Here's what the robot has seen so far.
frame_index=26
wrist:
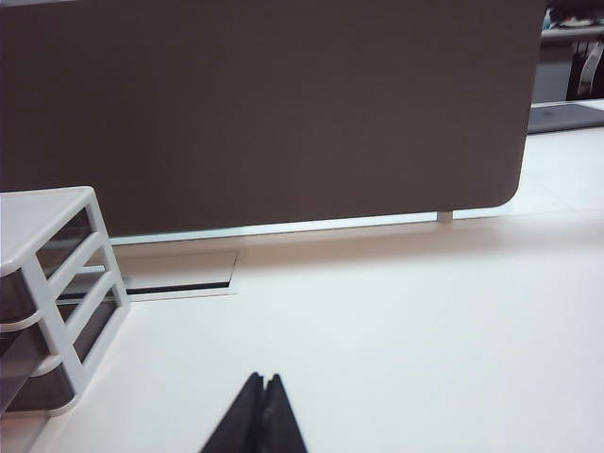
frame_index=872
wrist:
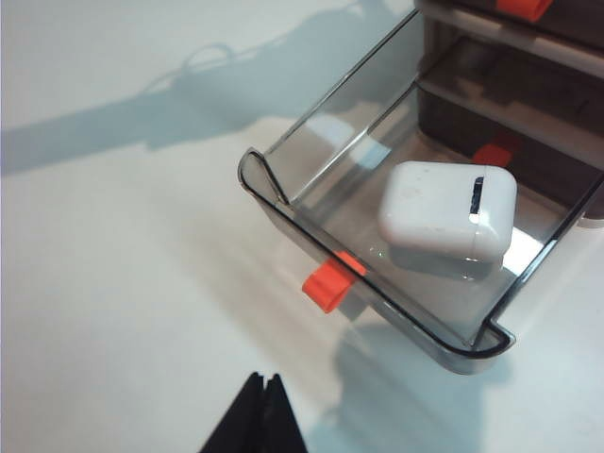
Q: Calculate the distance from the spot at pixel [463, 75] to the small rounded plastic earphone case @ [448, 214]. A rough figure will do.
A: 10 cm
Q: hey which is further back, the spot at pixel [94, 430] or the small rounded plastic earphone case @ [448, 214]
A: the spot at pixel [94, 430]
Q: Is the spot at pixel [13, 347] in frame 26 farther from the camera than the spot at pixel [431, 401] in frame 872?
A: yes
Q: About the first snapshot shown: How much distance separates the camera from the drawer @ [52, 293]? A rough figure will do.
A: 37 cm
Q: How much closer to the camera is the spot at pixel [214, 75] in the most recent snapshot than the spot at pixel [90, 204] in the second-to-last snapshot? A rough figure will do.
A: 7 cm
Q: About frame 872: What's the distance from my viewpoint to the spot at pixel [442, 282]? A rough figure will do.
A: 24 cm
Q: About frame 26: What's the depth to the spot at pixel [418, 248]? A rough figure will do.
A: 60 cm
